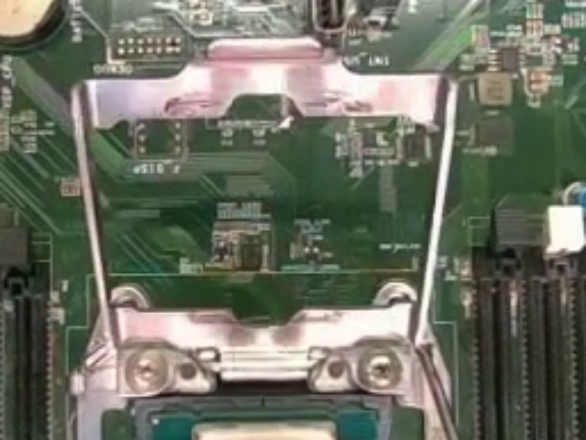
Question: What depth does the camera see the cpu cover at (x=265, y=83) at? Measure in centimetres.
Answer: Around 18.1 cm.

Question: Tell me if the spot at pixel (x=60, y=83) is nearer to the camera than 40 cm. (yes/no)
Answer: Yes.

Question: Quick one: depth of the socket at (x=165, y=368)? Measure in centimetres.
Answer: Around 18.0 cm.

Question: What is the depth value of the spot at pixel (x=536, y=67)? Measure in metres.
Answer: Around 0.193 m.

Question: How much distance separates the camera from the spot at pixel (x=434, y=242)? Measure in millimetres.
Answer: Around 185 mm.

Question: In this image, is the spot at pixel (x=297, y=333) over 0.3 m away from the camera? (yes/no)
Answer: No.

